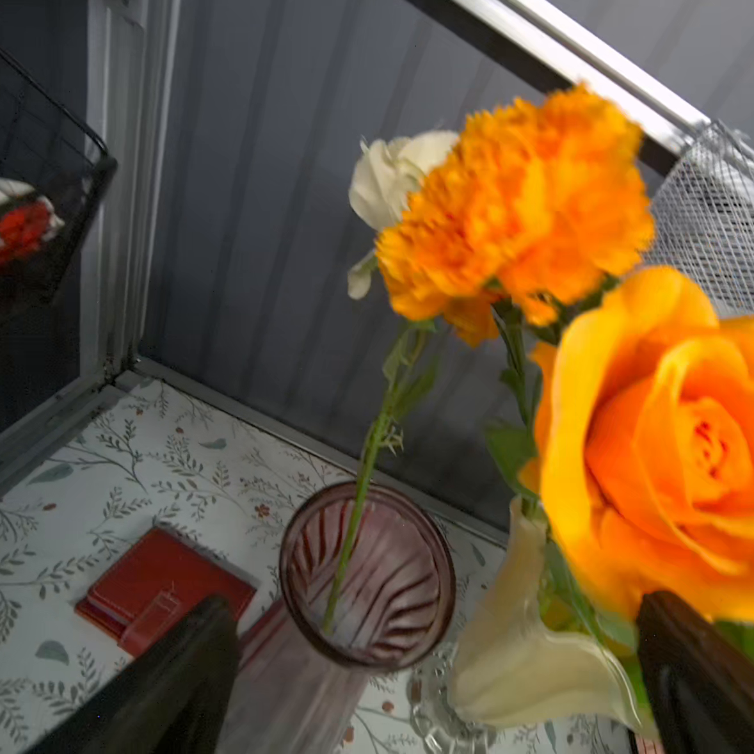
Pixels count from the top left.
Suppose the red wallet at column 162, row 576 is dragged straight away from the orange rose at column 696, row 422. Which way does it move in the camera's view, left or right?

left

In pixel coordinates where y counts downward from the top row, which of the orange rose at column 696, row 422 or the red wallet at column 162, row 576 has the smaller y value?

the orange rose

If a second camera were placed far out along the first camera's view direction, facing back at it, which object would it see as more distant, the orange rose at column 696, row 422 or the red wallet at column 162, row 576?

the orange rose

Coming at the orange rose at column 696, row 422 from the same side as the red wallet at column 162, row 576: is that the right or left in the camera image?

left

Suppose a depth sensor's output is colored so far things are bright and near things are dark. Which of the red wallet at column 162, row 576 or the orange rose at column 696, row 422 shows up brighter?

the red wallet

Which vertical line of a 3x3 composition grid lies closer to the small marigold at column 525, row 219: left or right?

right

